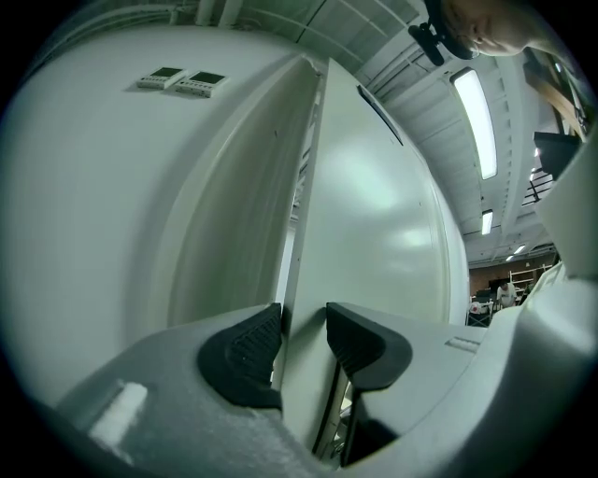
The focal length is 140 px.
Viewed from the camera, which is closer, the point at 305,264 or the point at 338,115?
the point at 305,264

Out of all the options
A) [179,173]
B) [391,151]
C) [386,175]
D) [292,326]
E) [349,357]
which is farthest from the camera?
[391,151]

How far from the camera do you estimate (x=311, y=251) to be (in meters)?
0.119

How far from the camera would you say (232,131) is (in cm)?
16.4

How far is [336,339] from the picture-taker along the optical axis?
0.091 metres

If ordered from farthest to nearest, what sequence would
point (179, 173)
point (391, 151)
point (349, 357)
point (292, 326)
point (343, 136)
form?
point (391, 151) → point (343, 136) → point (179, 173) → point (292, 326) → point (349, 357)

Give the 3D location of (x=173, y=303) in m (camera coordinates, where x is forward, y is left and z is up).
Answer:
(0.119, 0.142, -0.076)

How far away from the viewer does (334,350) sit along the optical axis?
0.091m

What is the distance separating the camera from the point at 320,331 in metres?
0.111

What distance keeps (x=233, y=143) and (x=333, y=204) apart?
160mm

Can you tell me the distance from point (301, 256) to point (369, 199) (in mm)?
119

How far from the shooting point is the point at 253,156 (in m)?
0.175

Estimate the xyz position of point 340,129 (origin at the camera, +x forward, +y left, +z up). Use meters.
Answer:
(0.168, -0.059, 0.153)

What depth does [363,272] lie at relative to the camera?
0.464 feet

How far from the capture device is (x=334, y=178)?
0.467 ft

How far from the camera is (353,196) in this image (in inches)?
5.94

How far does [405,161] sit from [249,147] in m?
0.487

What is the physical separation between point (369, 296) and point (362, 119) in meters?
0.336

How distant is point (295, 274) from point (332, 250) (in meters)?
0.041

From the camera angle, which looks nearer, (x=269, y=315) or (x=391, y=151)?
(x=269, y=315)

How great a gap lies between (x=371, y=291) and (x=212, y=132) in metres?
0.290

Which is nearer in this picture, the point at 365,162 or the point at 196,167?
the point at 196,167

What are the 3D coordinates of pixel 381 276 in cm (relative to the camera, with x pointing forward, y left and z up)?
(15.5, -10.1, -4.9)
